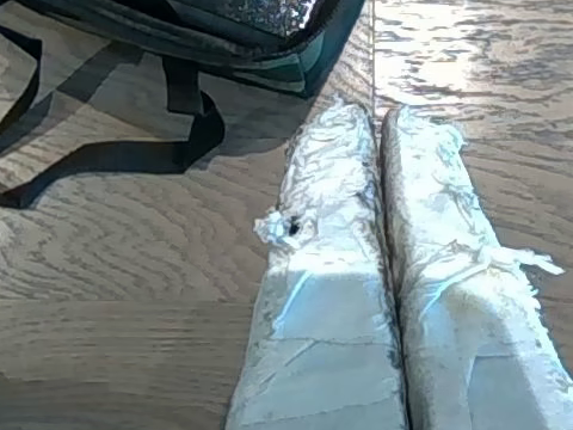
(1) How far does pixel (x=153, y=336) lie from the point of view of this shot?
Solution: 0.588 metres
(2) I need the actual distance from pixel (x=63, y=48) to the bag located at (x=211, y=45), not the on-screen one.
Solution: 0.203 metres
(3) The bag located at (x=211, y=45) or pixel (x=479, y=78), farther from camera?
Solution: pixel (x=479, y=78)
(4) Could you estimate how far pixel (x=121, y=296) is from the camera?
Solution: 0.590 metres
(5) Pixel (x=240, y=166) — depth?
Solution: 0.586 metres
